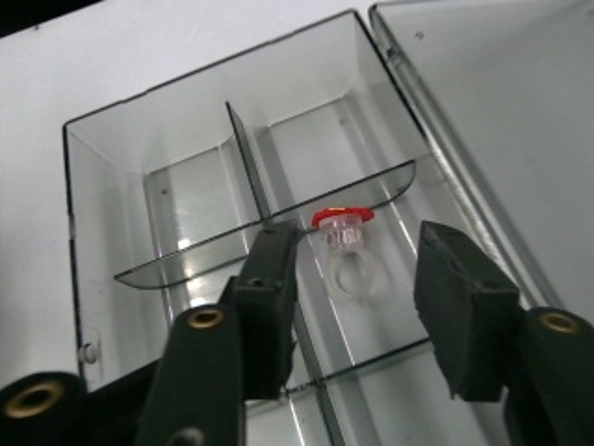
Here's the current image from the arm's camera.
camera range to the surface at x=518, y=348 - 66 millimeters
the surface at x=366, y=238 camera depth - 161 millimeters
depth to the surface at x=312, y=71 - 176 millimeters
the surface at x=518, y=114 z-depth - 169 millimeters
far object the surface at x=374, y=411 vs the surface at x=427, y=192 - the surface at x=427, y=192
depth at the surface at x=476, y=173 - 163 millimeters
real distance the surface at x=374, y=411 to the surface at x=312, y=71 - 138 millimeters
